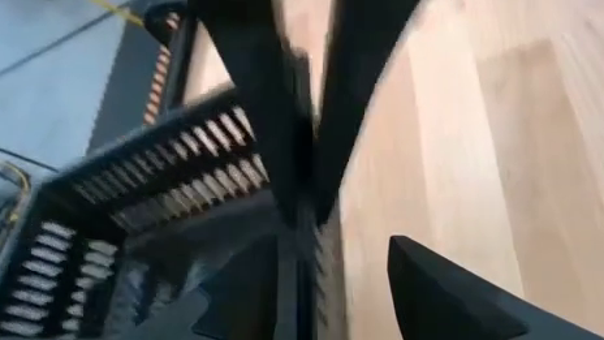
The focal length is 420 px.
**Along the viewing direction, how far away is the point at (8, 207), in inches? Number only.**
90.0

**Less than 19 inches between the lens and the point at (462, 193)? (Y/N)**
Y

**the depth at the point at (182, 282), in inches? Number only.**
7.8

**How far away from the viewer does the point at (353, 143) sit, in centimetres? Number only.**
10.4

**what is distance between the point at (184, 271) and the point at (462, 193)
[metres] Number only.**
0.178

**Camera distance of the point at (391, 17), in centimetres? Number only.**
8.9

